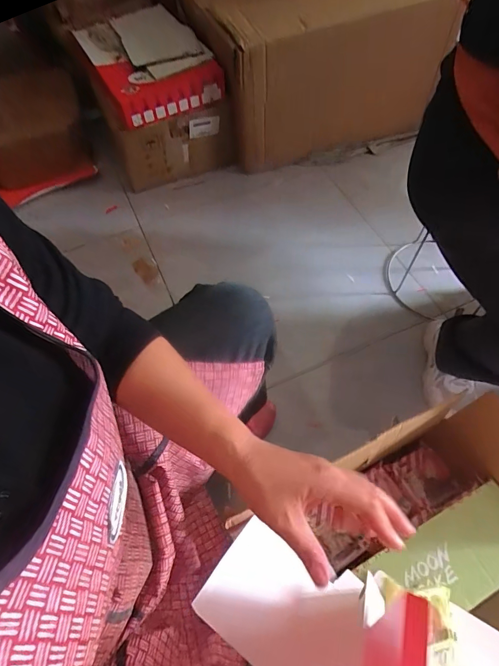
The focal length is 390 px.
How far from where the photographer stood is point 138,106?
101.4cm

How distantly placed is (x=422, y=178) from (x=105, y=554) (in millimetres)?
761

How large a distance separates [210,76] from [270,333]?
0.903m

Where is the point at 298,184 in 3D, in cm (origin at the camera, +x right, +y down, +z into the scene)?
(16.2, -48.9, 128.1)

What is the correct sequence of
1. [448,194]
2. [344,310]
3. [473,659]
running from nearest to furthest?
[473,659] < [448,194] < [344,310]

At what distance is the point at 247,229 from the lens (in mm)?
1149

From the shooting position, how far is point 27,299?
231 millimetres

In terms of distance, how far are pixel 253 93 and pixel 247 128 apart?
0.439 ft

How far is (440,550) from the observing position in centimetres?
53.8

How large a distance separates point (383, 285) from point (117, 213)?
81.1 cm

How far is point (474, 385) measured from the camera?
76.5cm

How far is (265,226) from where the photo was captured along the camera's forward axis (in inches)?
45.49

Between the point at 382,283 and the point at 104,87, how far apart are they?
3.086 feet

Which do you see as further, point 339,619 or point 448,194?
point 448,194

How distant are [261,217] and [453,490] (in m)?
0.870

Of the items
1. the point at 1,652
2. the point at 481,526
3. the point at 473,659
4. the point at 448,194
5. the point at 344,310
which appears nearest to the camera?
the point at 1,652

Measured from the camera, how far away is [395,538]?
0.990ft

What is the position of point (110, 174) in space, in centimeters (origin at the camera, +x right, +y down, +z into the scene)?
(-44.8, -50.7, 124.5)

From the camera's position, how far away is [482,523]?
55.7cm

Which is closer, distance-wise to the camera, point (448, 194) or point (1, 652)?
point (1, 652)

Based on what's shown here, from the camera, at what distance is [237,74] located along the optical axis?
1.040 metres

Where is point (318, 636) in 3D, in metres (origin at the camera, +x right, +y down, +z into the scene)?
(0.087, 0.384, 0.490)

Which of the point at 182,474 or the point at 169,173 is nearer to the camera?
the point at 182,474
